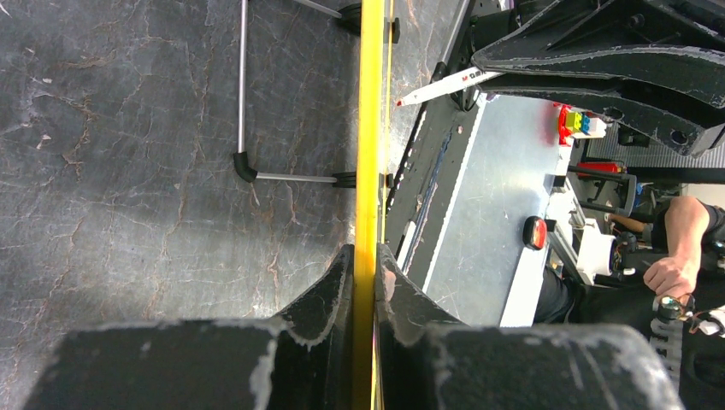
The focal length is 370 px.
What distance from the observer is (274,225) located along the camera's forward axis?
12.55 inches

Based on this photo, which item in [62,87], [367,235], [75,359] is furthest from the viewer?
[62,87]

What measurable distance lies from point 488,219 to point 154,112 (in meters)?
0.517

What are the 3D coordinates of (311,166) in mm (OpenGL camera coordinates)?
(-52, 36, -343)

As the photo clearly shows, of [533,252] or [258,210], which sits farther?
[533,252]

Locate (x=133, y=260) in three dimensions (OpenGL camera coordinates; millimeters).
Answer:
(-154, -36, -242)

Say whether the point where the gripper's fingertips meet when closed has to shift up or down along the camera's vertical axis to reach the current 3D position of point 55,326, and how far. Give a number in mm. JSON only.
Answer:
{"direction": "down", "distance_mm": 52}

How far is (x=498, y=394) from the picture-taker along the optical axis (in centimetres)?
3.1

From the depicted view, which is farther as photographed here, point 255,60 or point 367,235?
point 255,60

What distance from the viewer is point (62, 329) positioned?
0.217 metres

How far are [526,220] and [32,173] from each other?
74.2 cm

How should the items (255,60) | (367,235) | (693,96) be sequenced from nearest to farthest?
(367,235) → (693,96) → (255,60)

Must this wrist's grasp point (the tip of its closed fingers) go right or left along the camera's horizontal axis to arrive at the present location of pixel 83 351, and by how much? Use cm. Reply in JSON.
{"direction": "left", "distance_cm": 2.5}

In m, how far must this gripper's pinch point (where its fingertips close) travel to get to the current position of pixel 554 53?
0.153

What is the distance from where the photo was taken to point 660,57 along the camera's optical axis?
168mm

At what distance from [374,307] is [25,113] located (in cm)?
22.9

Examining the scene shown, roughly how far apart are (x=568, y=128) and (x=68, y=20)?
86.0 centimetres

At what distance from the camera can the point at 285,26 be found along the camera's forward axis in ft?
1.015

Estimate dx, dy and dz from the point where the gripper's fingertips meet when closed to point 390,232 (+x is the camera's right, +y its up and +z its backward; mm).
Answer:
(28, -13, -285)

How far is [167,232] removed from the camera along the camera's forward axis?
256 millimetres

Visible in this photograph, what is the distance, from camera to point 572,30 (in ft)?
0.650

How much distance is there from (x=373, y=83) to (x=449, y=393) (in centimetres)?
8.7

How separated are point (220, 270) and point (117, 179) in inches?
3.80

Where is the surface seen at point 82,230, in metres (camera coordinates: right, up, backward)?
(-0.172, -0.014, -0.220)

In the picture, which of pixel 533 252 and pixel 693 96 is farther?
pixel 533 252

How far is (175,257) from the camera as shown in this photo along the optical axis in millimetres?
261

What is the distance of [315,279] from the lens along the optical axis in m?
0.358
